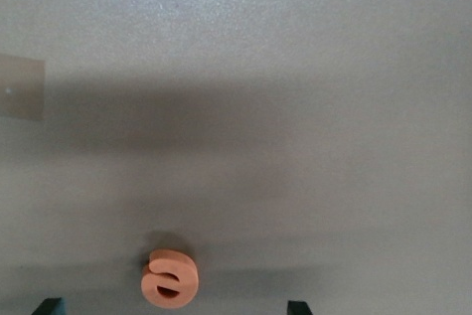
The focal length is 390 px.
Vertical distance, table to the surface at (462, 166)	0.0cm.
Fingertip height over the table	1.6cm.
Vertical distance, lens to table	15.5cm.
